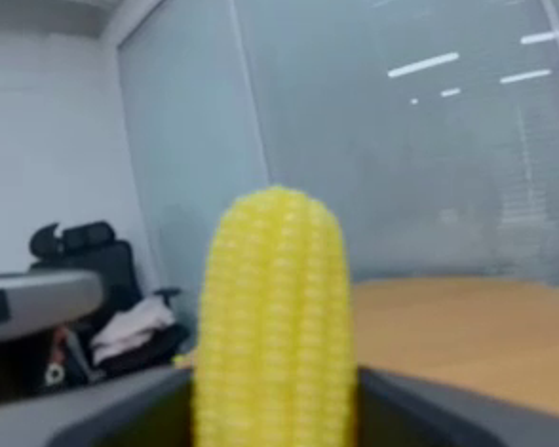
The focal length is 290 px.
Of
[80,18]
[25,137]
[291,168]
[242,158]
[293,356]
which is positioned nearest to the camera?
[293,356]

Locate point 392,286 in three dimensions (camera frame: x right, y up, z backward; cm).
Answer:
(36.9, -20.3, -88.8)

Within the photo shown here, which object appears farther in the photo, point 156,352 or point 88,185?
point 88,185

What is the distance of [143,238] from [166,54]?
4.087 feet

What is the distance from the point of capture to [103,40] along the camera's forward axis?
6.091 ft

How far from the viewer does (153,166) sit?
5.615 feet

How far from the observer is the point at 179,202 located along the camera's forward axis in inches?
63.62

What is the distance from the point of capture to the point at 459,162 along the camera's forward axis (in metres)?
0.794

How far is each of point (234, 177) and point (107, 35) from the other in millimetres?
1756

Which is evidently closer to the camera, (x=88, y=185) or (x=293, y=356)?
(x=293, y=356)

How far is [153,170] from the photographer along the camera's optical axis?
5.638ft

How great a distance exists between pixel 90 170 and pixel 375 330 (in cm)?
201.7

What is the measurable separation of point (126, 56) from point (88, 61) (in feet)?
1.336

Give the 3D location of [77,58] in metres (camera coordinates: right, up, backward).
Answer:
(-1.525, 1.269, -1.732)

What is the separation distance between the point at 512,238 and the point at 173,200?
1.623 meters

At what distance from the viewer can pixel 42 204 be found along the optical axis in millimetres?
1515

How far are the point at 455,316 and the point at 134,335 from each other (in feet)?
5.006

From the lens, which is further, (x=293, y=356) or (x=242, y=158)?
(x=242, y=158)

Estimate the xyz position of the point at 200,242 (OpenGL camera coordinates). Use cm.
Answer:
(-44.3, -10.6, -157.3)

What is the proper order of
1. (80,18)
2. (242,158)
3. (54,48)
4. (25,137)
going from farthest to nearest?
1. (80,18)
2. (54,48)
3. (25,137)
4. (242,158)

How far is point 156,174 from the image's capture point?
1700 mm

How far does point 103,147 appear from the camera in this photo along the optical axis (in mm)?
1851

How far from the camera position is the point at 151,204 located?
180.1cm
